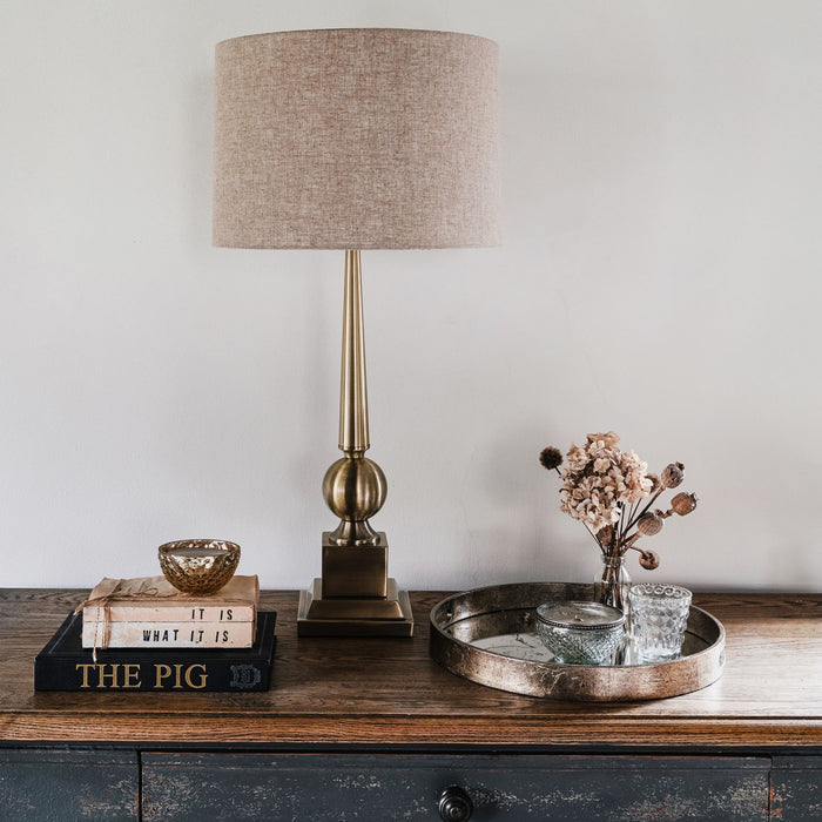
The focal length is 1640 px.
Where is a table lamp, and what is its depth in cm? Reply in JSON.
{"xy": [355, 193], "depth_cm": 178.3}
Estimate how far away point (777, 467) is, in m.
2.239
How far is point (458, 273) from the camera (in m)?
2.187
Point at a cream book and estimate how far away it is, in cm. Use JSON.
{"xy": [170, 602], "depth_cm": 186.4}
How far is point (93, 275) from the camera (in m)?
2.177
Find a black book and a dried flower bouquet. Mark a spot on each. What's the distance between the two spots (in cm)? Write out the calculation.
Black book: at (154, 665), depth ≈ 181.7 cm
Dried flower bouquet: at (615, 496), depth ≈ 199.4 cm
Offset across the image ≈ 56.3 cm
Depth offset = 199.4 - 181.7 = 17.7 cm
Distance = √(offset across the image² + depth offset²) = √(56.3² + 17.7²) = 59.0 cm
